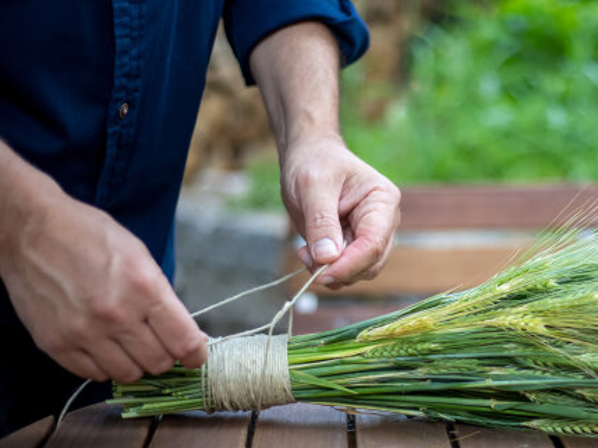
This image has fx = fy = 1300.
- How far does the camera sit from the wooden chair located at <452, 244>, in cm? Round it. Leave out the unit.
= 198
